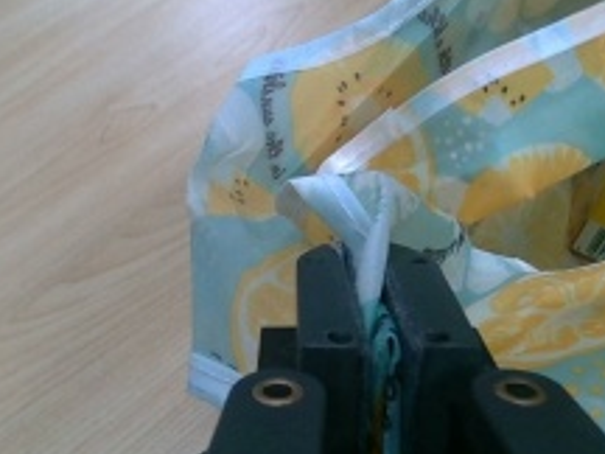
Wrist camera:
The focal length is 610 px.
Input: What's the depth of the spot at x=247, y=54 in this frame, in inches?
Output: 12.3 in
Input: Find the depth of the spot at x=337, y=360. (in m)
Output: 0.078 m
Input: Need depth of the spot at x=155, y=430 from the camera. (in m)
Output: 0.206 m
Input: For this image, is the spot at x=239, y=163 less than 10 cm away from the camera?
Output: no
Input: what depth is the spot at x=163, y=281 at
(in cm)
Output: 24.0 cm
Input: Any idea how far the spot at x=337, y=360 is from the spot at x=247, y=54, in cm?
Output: 25.8 cm
